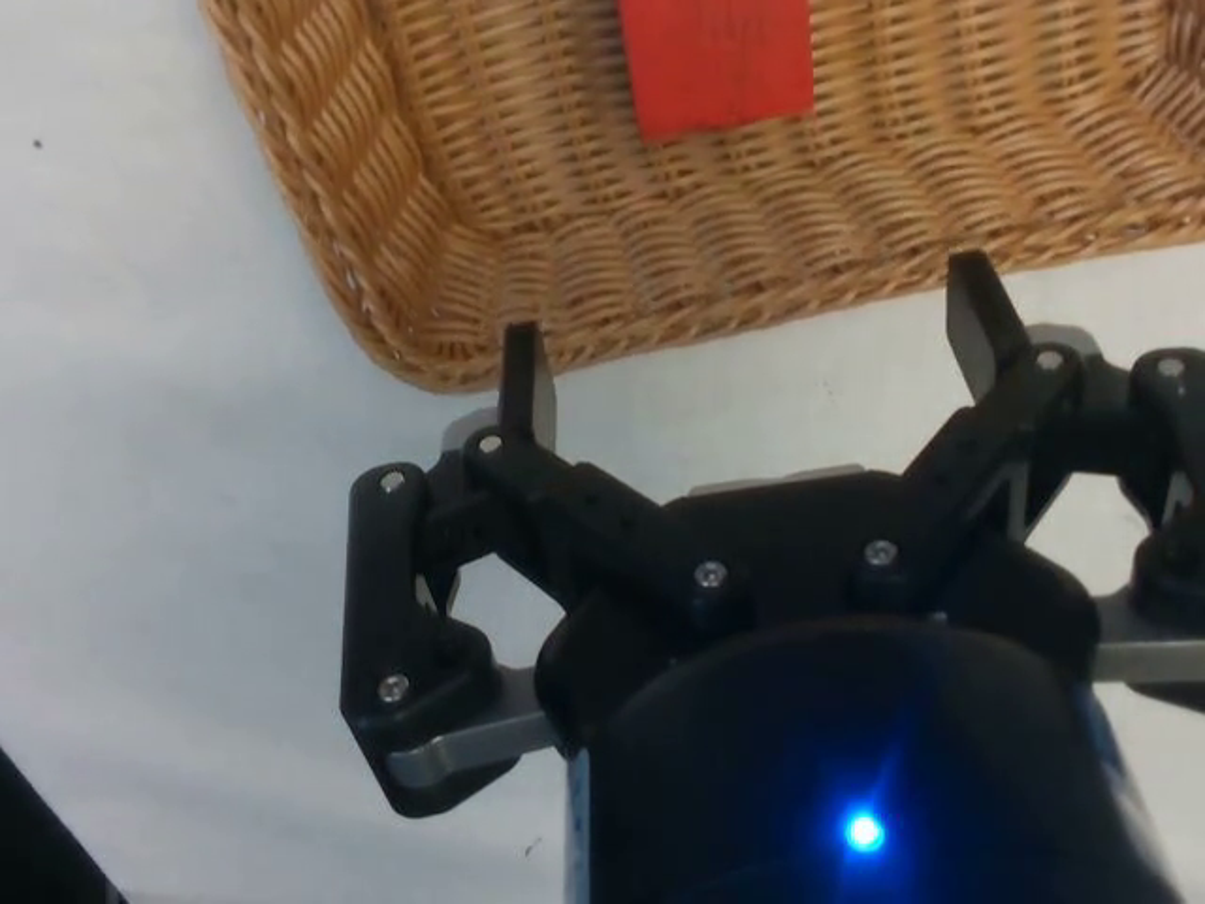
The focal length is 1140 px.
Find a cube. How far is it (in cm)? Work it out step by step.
Location: (720, 61)
Edge pixels: (629, 70), (812, 70)
Span in pixels = 812 − 629 = 183 px
True span ≈ 4.9 cm
Depth = focal length × true span ÷ span in pixels = 1140 × 4.9 ÷ 183 = 30.5 cm
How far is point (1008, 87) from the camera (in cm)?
36.8
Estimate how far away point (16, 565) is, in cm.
49.9
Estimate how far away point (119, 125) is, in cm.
38.8
